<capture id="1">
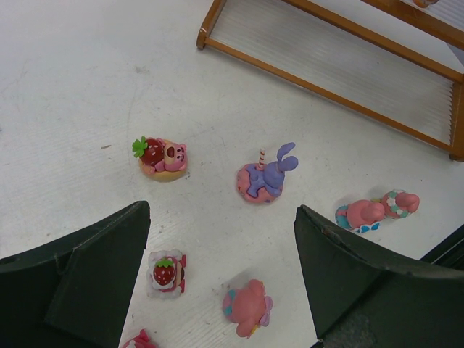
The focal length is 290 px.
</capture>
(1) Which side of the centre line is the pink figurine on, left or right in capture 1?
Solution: right
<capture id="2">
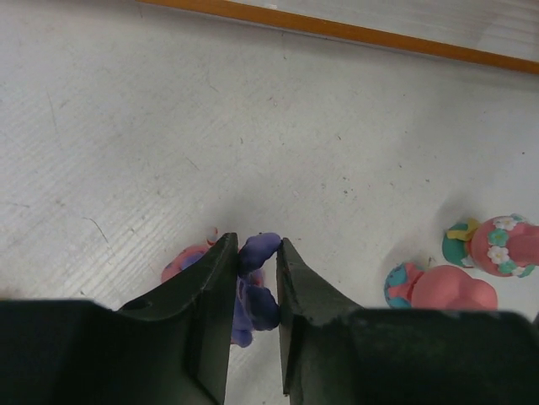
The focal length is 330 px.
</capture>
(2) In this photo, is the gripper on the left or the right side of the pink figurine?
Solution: left
